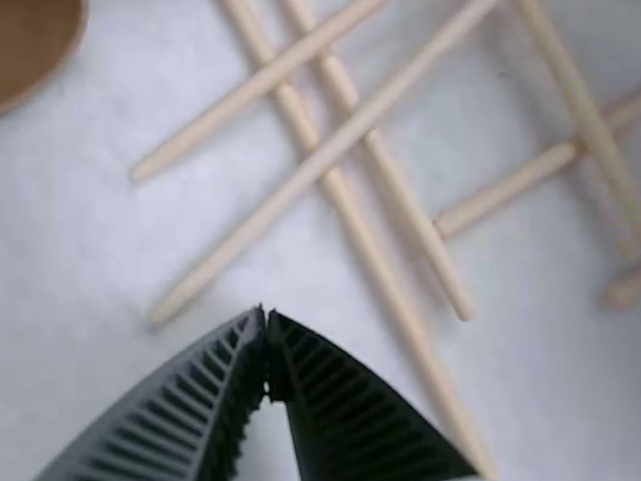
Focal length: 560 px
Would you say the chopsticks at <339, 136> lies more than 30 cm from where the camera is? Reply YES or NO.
NO
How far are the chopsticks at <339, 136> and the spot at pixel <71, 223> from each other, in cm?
7.6
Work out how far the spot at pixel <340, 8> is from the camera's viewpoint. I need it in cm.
15.2
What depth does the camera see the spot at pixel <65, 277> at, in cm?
14.8
